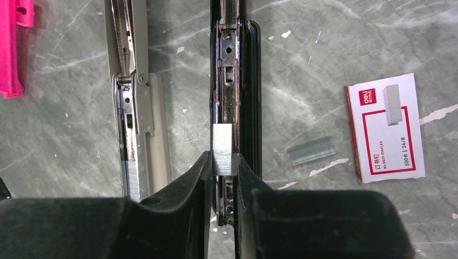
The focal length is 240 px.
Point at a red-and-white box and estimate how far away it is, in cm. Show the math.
Pixel: (382, 104)
Opposite edges: (378, 79), (393, 178)
Size in pixels = sqrt((393 - 378)^2 + (178 - 79)^2) = 100 px
Actual size: about 6.6 cm
Distance from the camera = focal length * actual size / size in pixels = 240 * 6.6 / 100 = 15.8 cm
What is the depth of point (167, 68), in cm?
19.2
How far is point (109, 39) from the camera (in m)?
0.17
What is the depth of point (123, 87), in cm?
17.4
